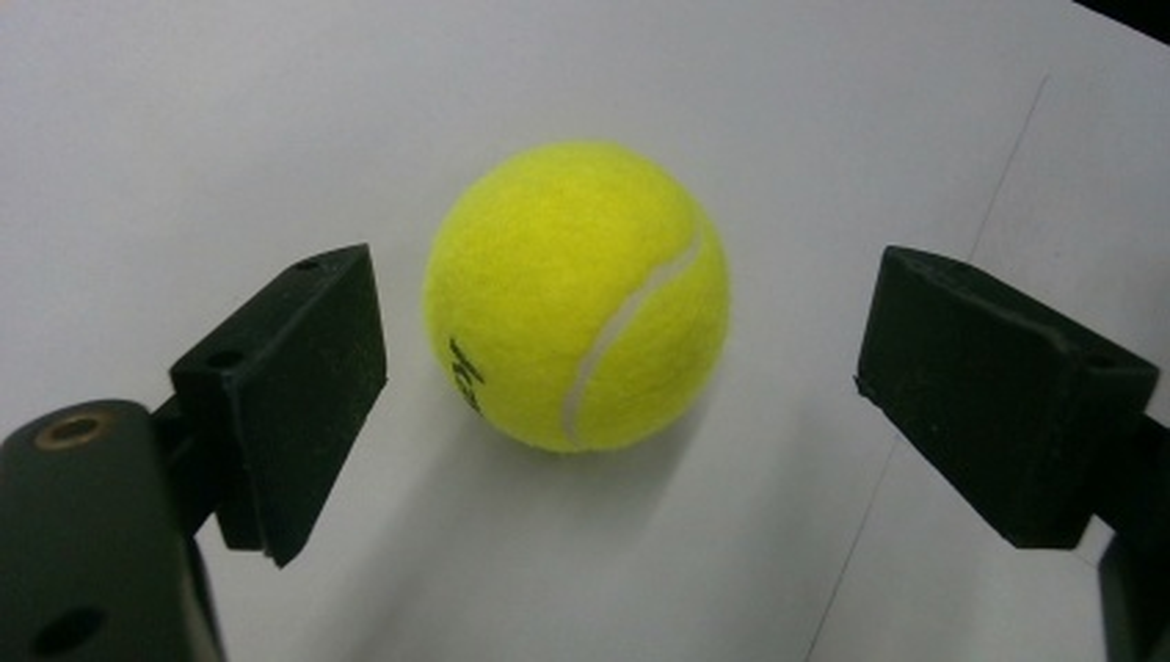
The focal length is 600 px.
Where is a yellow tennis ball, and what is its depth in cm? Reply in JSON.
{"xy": [575, 291], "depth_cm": 10.2}
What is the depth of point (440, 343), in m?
0.117
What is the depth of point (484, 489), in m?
0.146
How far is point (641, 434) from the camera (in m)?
0.122
